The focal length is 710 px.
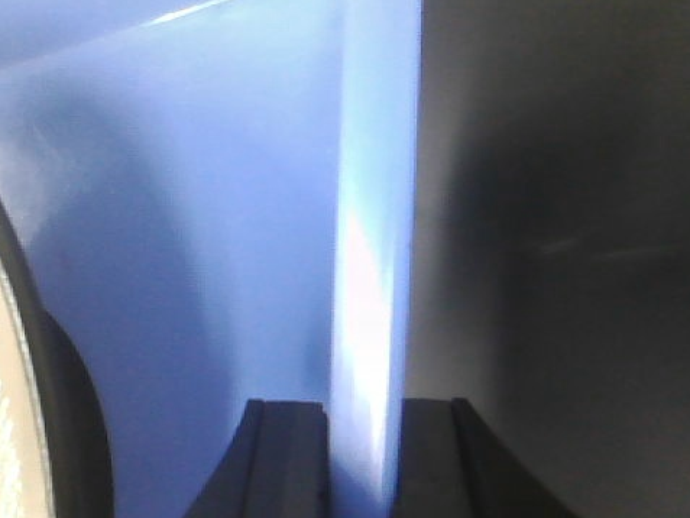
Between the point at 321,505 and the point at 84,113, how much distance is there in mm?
153

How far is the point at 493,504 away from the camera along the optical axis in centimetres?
8.1

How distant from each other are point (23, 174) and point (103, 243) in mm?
32

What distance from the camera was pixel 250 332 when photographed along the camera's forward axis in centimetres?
20.0

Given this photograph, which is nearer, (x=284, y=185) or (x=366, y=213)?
(x=366, y=213)

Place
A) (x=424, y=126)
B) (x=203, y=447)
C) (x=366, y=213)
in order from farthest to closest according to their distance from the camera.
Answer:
(x=424, y=126), (x=203, y=447), (x=366, y=213)

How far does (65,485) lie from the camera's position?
0.103 metres

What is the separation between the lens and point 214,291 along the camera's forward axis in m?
0.204

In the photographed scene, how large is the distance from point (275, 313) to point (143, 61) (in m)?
0.078

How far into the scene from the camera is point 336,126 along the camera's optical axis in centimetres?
15.6

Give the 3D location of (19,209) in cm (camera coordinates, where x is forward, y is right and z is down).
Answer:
(19.9, -8.9, -1.4)

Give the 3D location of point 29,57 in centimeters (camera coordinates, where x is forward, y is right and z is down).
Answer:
(20.8, -9.0, -5.7)

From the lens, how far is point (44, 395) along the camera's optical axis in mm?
104

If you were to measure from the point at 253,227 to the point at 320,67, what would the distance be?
0.058 m

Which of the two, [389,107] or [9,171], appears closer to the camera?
[389,107]

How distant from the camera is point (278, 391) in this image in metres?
0.190

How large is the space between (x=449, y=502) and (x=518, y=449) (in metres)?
0.217

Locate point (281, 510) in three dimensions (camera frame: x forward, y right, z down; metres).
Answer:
(0.084, -0.007, 0.029)

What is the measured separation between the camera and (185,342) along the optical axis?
0.198m

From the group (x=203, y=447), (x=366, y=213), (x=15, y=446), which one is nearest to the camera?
(x=366, y=213)

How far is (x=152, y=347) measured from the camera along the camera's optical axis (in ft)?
0.637

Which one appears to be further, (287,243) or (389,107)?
(287,243)

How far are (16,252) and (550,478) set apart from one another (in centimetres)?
23.2
